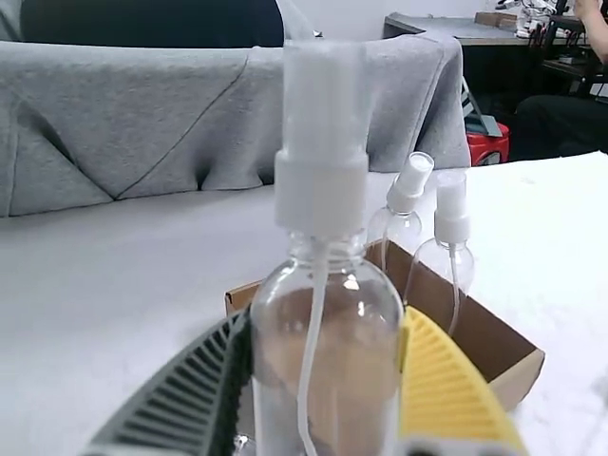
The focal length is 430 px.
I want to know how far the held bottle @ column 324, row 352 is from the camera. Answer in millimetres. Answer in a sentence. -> The depth of the held bottle @ column 324, row 352 is 106 mm.
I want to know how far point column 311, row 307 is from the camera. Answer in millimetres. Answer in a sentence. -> The depth of point column 311, row 307 is 105 mm.
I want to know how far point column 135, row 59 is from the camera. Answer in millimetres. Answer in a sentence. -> The depth of point column 135, row 59 is 312 mm.
